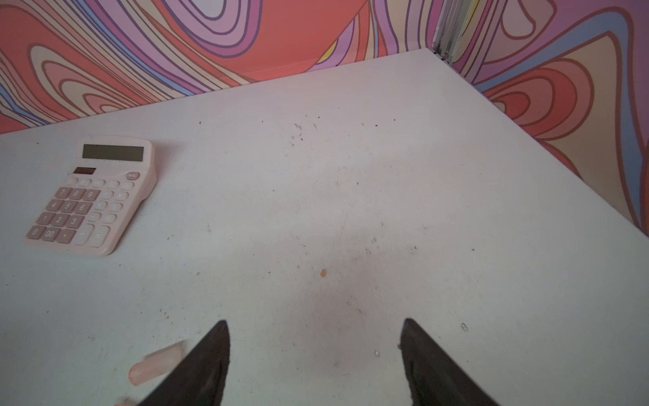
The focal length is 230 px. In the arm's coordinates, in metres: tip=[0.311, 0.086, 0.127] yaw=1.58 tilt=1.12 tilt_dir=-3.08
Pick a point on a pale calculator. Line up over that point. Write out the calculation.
Pale calculator: at (82, 222)
Going straight down, the gripper lands at: (324, 358)
Gap right in the picture: about -0.279 m
Gap up in the picture: about 0.130 m
Picture right, in the arm's axes = (cos(yaw), sin(yaw)) = (cos(1.58), sin(1.58)) = (-0.009, 1.000)
Picture up, in the arm's axes = (-sin(yaw), cos(yaw)) = (-1.000, -0.009)
Move = gap right * picture right + gap up * picture up = -0.279 * (-0.009, 1.000) + 0.130 * (-1.000, -0.009) = (-0.127, -0.280) m
Goal = tip + move = (0.311, 0.086) + (-0.127, -0.280) = (0.184, -0.194) m
Length of the move = sqrt((-0.127)^2 + (-0.280)^2) = 0.307 m
Lined up to begin with (within 0.02 m)? 0.307 >= 0.02, so no
